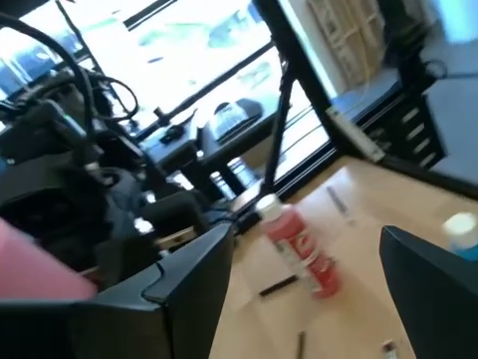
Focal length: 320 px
Is the blue bottle seen at (464, 237) to the gripper's left or to its right? right
I need the approach-axis distance from the fingertips to the red bottle seen at (297, 244). (in inches) 9.9 in
how far till the fingertips are even with the blue bottle seen at (464, 237)
(in inches) 6.4 in
